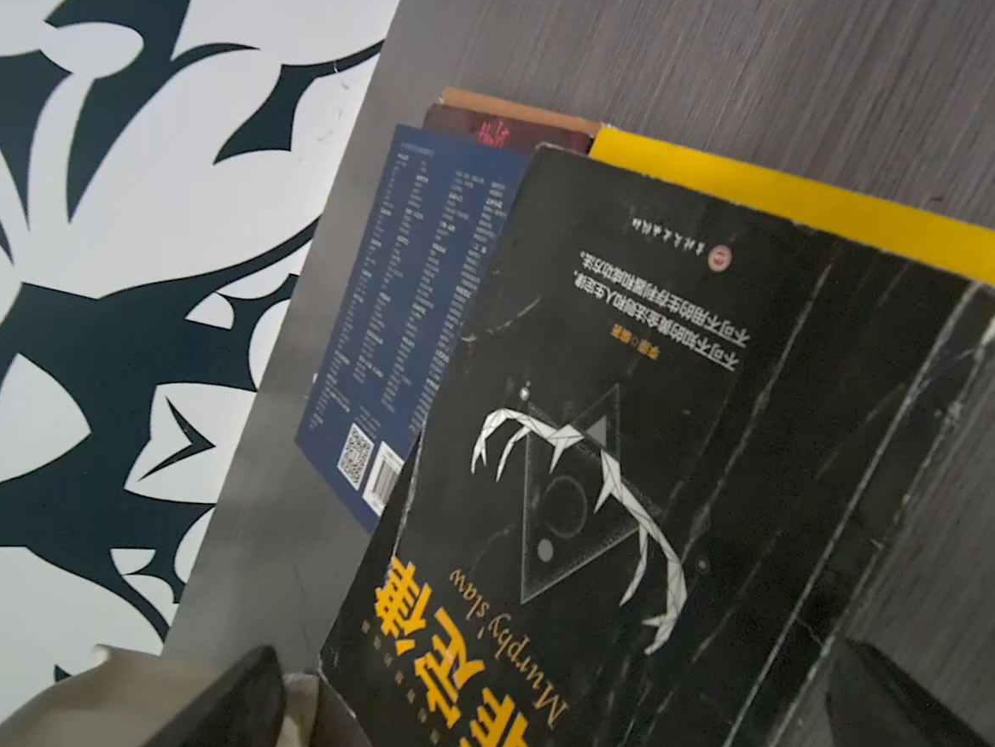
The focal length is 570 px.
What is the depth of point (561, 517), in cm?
17.0
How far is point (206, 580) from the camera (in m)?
0.558
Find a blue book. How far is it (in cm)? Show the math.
Pixel: (410, 323)
Opposite edges: (335, 492), (467, 129)
Apparent size = √((467 − 335)² + (492 − 129)²) = 386 px
Physical size ≈ 19.2 cm
Depth = focal length × physical size / apparent size = 570 × 19.2 / 386 = 28.4 cm
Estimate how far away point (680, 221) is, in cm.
15.7
